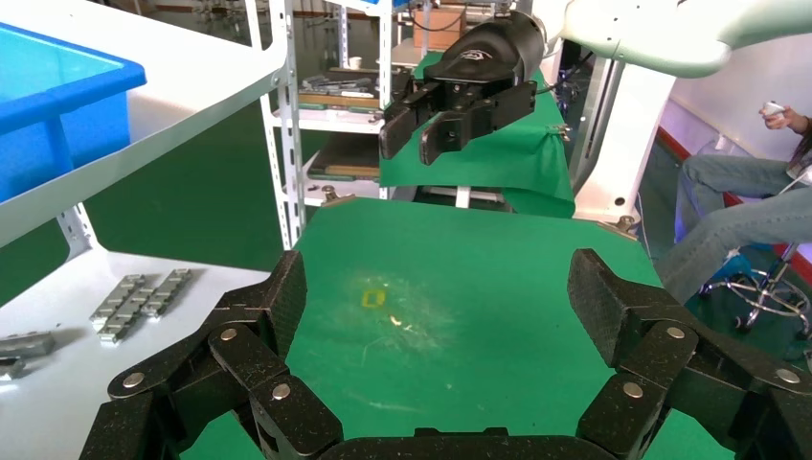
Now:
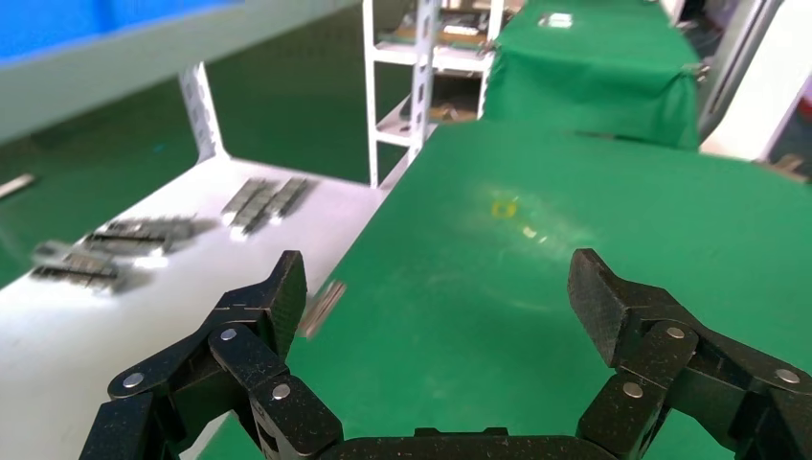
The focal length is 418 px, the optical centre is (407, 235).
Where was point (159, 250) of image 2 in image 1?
[8, 375]
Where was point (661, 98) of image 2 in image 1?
[536, 154]
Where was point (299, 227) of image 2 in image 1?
[178, 325]
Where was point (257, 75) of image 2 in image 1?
hidden
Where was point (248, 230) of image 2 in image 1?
[121, 335]
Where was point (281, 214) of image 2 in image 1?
[160, 312]
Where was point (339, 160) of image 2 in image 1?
[249, 220]
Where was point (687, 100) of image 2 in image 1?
[558, 155]
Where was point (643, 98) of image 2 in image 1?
[522, 154]
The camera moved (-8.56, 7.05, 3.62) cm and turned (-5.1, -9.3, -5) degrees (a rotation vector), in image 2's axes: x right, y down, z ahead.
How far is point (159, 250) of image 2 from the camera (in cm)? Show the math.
Match in image 1: (8, 375)
Lens distortion: small
Corrected for the turn = (8, 375) rotated by (5.1, 9.3, 5) degrees = (120, 293)
Shift in y = 293 − 250 = 43 px
Pixels from centre = 293 − 235 = 58 px
Depth = (focal length × move down − pixels from centre × move ahead) ÷ shift = (418 × 7.05 − 58 × 3.62) ÷ 43 = (2946.9 − 209.96) ÷ 43 = 2736.94 ÷ 43 = 63.6 cm
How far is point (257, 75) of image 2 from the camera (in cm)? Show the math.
Match in image 1: hidden, so can't triangulate
Depth ≈ 329.0 cm
